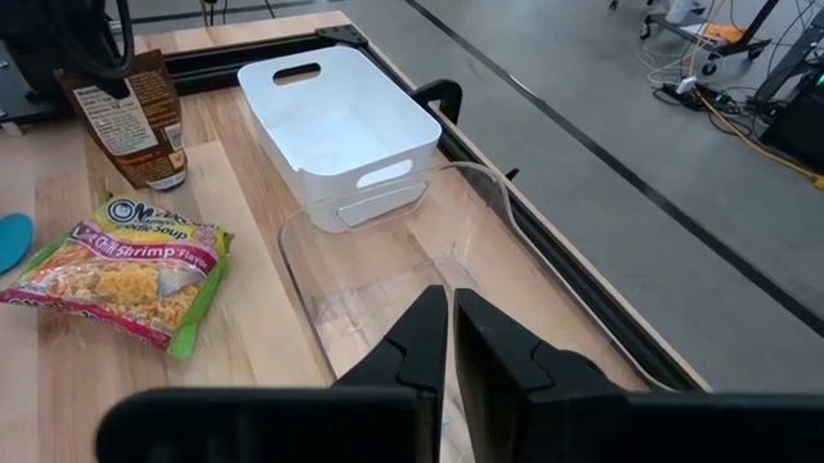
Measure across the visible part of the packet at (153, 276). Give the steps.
Real size ≈ 13.6 cm
Endpoints: (48, 244), (212, 295)
Size in the image = √((212 - 48)² + (295 - 244)²) = 172 px
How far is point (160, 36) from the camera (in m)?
0.60
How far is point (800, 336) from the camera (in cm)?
144.0
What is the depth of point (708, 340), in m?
1.40
